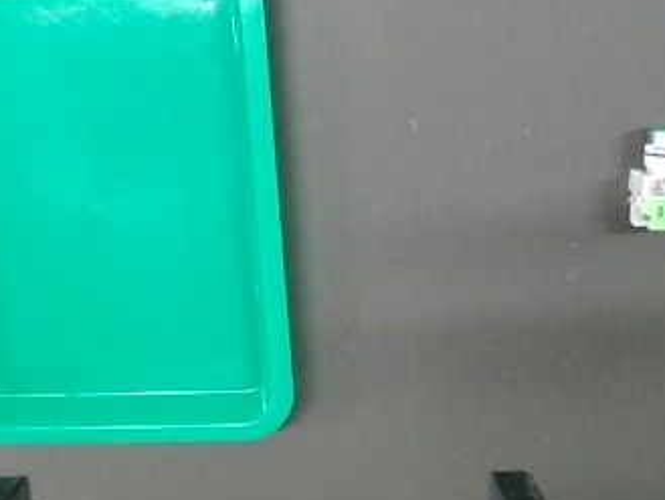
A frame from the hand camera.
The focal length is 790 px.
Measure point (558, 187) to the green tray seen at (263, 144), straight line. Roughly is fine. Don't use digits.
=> nineteen centimetres
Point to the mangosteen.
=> mangosteen not visible
